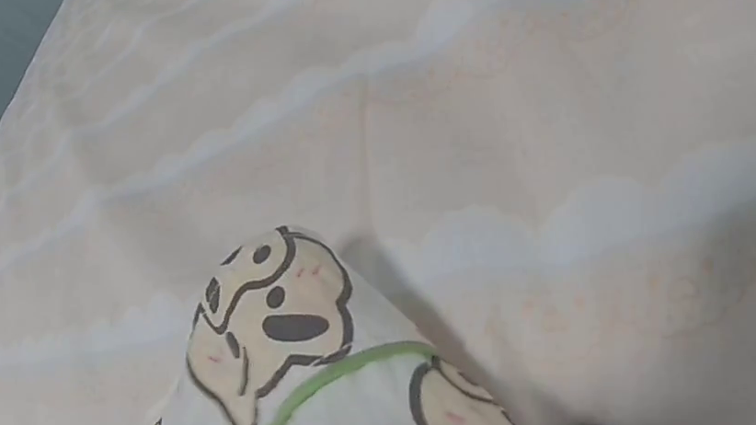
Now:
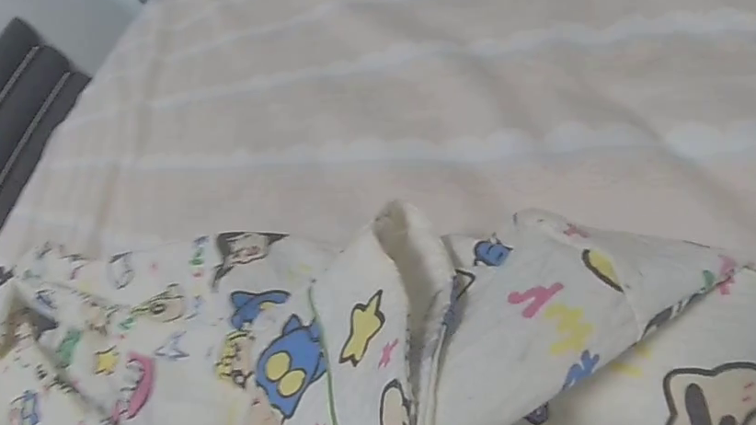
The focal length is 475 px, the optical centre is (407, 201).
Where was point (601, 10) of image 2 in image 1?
[531, 156]
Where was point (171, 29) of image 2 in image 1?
out of view
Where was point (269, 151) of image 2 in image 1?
out of view
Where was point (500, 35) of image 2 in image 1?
hidden
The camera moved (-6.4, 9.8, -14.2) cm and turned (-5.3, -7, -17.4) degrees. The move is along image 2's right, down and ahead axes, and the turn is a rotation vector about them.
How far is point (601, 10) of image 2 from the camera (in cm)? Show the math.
Same point in image 1: (531, 156)
Lens distortion: too large to triangulate
Estimated depth ≈ 24.6 cm
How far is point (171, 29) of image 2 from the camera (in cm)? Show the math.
Same point in image 1: out of view, so can't triangulate
Estimated depth ≈ 58.4 cm
